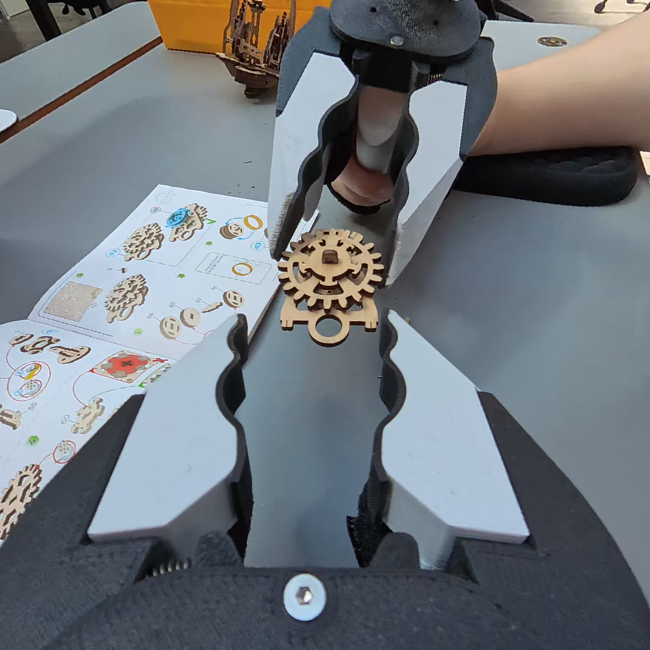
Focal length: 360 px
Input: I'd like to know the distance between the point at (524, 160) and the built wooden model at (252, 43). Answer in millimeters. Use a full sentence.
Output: The real-world distance between the point at (524, 160) and the built wooden model at (252, 43) is approximately 295 mm.
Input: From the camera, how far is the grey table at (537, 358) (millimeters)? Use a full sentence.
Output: Along the camera's viewing axis, the grey table at (537, 358) is 200 mm out.
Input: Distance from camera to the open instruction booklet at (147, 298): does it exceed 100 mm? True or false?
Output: true
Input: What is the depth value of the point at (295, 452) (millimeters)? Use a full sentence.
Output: From where the picture was taken, the point at (295, 452) is about 168 mm away.
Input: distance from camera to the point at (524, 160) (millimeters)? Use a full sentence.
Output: In camera coordinates, the point at (524, 160) has a depth of 292 mm.
